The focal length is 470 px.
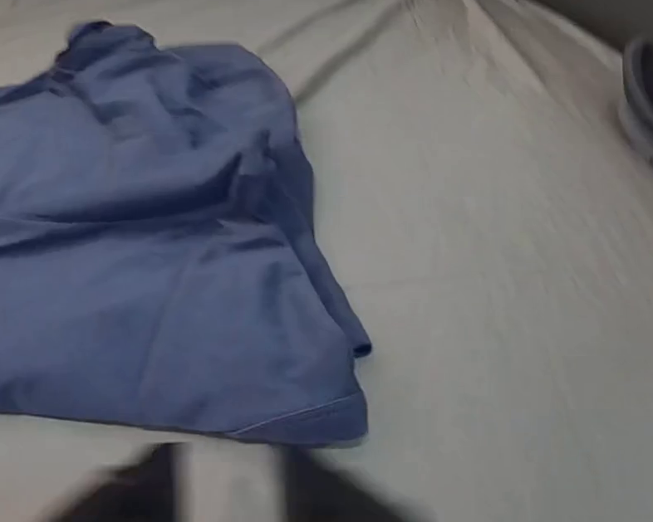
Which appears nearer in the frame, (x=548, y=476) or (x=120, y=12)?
(x=548, y=476)

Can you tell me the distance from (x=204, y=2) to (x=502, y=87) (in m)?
0.462

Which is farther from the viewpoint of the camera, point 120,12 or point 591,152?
point 120,12

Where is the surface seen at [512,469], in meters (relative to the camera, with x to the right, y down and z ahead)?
(0.076, 0.080, 0.168)

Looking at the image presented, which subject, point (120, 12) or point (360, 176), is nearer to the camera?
point (360, 176)

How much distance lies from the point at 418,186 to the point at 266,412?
0.179m

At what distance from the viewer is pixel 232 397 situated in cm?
17.6

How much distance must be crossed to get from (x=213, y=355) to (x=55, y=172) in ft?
0.638

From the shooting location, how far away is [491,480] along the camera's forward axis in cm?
16.5

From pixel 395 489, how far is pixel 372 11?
0.600 metres

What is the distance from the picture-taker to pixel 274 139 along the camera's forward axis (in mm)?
289

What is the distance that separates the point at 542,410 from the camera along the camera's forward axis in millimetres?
187

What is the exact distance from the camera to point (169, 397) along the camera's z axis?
0.571 ft

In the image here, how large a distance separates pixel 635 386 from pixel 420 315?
0.115 metres

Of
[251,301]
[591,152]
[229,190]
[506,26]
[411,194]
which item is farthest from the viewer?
[506,26]

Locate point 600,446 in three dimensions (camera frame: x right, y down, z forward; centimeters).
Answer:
(12.0, 7.7, 17.4)

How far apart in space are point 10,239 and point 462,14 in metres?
0.634

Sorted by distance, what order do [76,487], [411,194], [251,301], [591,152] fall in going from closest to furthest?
[76,487] < [251,301] < [411,194] < [591,152]

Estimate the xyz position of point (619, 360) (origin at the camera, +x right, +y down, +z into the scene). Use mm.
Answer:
(147, 48, 206)

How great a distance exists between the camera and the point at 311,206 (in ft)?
0.878

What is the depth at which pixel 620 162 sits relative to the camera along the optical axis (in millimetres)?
335

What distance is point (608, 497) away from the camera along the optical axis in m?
0.158

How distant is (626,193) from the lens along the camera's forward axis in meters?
0.305
